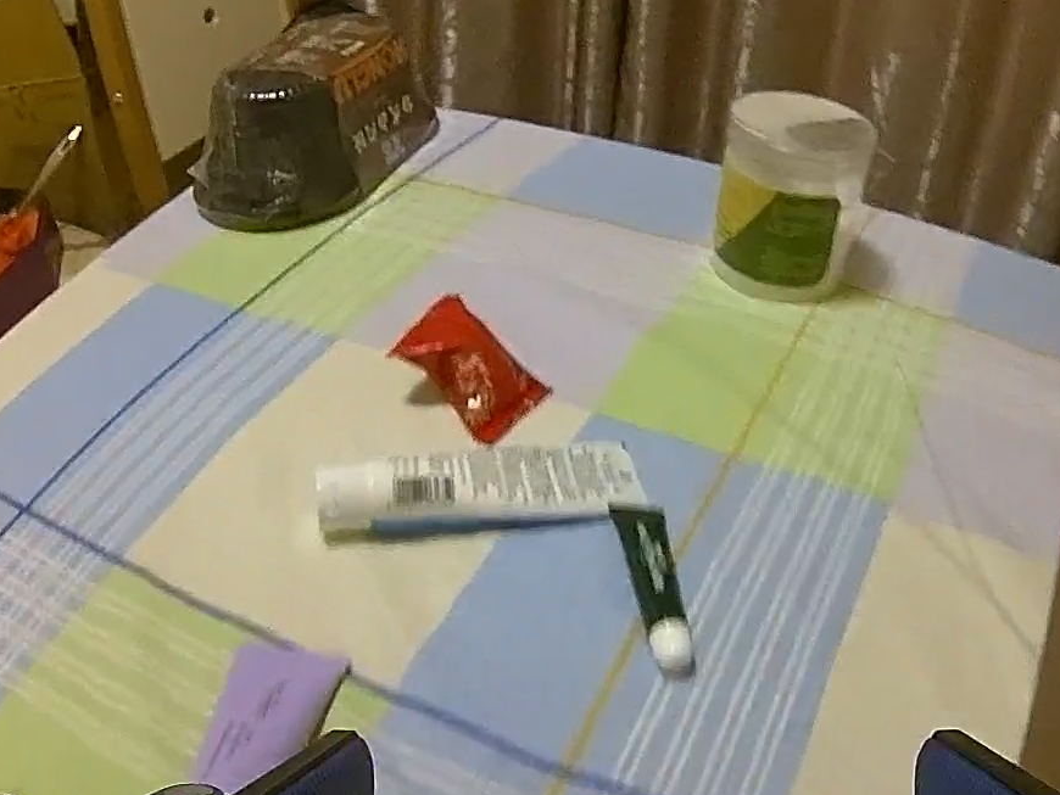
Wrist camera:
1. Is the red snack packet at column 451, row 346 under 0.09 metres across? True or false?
True
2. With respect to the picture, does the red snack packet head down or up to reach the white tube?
Down
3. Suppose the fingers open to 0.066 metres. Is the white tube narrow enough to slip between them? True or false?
True
